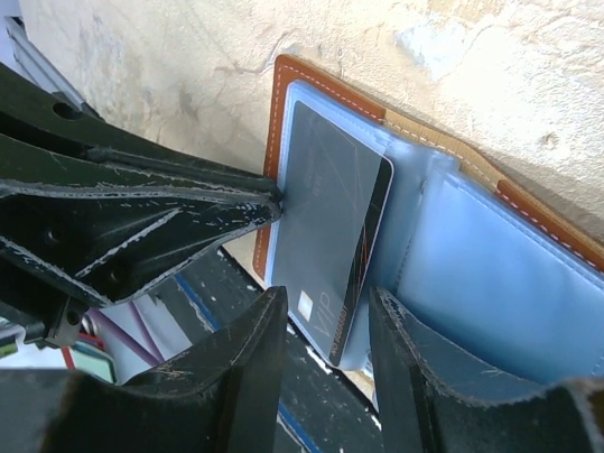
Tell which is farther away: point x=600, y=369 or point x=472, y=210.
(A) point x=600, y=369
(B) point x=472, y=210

B

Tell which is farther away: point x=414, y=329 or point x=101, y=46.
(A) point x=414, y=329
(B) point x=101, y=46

B

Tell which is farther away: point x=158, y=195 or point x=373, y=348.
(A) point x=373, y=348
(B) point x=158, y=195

B

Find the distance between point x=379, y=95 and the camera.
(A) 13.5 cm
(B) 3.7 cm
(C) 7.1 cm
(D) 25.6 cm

A

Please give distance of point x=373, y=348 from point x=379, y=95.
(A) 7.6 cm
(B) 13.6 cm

A

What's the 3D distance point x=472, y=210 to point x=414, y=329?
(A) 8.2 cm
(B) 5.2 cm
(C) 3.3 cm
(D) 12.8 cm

C

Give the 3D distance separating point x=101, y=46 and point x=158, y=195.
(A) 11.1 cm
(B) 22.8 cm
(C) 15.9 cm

B

